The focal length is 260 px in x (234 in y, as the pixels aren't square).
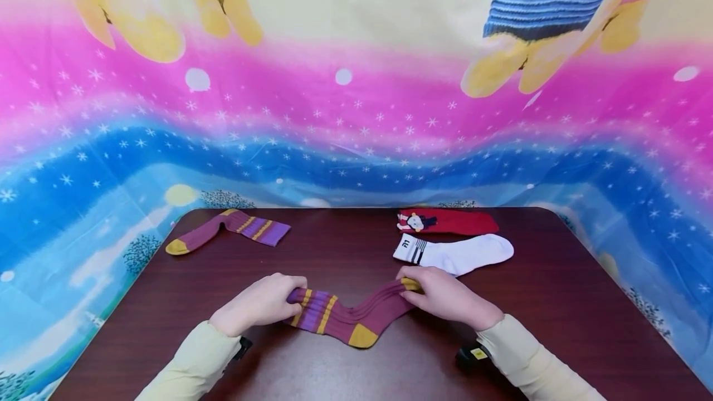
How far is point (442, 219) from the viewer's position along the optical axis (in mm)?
663

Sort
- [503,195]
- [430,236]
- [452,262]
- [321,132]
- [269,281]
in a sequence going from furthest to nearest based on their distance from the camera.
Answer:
[503,195] → [430,236] → [452,262] → [321,132] → [269,281]

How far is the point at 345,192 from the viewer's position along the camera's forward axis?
62.5 cm

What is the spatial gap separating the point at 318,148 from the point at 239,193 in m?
0.273

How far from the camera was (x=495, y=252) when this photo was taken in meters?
0.567

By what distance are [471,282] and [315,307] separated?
308mm

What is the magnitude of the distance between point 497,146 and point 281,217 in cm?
55.5

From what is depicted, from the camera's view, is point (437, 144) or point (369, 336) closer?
point (369, 336)

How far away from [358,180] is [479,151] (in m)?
0.272

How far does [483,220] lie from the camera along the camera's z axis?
669 millimetres

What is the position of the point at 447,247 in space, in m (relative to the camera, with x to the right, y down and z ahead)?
(0.210, 0.116, 0.578)

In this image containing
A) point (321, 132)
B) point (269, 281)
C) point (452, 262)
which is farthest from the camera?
point (452, 262)

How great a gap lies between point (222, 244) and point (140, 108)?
13.81 inches

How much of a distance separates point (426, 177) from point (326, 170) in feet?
0.723

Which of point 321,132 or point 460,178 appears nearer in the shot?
point 321,132

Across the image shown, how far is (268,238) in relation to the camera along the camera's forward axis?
0.625 metres

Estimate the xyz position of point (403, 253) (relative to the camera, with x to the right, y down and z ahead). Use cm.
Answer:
(11.2, 12.9, 57.6)

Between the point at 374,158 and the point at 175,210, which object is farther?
the point at 175,210

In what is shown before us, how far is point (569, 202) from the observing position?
701 mm

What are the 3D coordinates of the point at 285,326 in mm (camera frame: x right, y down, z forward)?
(-121, 254, 472)

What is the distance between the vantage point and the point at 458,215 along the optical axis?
26.93 inches

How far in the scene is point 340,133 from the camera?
490mm

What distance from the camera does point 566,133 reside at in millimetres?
550
